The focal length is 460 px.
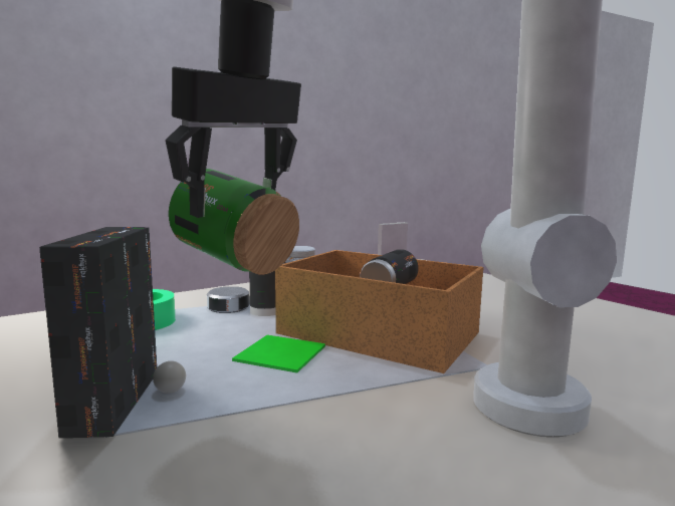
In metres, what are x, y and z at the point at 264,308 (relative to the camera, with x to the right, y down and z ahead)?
(-0.141, 0.109, 0.892)

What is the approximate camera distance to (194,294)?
41.31 inches

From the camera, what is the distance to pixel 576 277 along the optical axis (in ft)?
1.581

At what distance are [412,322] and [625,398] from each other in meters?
0.286

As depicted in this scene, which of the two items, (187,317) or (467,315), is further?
(187,317)

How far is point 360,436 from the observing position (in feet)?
1.643

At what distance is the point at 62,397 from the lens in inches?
18.72

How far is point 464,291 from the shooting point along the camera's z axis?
0.706m

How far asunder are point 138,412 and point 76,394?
0.083 m

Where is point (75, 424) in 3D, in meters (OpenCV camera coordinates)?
(-0.274, 0.180, 0.482)

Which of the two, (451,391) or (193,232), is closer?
(193,232)

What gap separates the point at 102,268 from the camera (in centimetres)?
46.1

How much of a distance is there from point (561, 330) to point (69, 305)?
0.519m

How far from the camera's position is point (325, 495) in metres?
0.409

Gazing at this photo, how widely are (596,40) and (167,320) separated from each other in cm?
75.2

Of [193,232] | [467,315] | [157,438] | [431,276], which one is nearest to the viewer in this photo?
[193,232]

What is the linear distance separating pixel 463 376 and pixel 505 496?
24.4 cm

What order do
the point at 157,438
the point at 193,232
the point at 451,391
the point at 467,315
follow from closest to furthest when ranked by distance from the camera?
the point at 193,232, the point at 157,438, the point at 451,391, the point at 467,315

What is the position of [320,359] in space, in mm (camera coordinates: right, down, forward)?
(-25, 162, 694)

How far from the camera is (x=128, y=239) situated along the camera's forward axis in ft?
1.737

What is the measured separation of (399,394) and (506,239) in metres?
0.240

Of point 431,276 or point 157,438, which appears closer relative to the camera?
point 157,438

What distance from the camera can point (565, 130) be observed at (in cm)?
47.0
